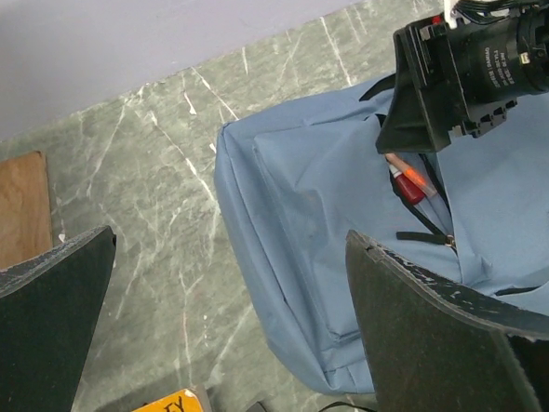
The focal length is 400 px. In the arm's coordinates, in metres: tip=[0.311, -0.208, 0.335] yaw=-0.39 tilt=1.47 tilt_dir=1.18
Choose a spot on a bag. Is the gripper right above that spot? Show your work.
Bag: pixel (531, 214)
Where the gripper would land: (257, 376)
Offset right in the image ≈ 0.288 m
Offset up in the image ≈ 0.140 m
Image right, in the arm's axes = (cos(yaw), sin(yaw)) = (cos(-0.39), sin(-0.39)) = (0.925, -0.380)
Image up, in the arm's axes = (-sin(yaw), cos(yaw)) = (0.380, 0.925)
Move = offset right × image right + offset up × image up = 0.288 × (0.925, -0.380) + 0.140 × (0.380, 0.925) = (0.320, 0.020) m
New position = tip + move = (0.311, -0.208) + (0.320, 0.020) = (0.631, -0.188) m
Distance to move = √(0.320² + 0.020²) = 0.321 m
Lined up (within 0.02 m)? 0.321 ≥ 0.02, so no
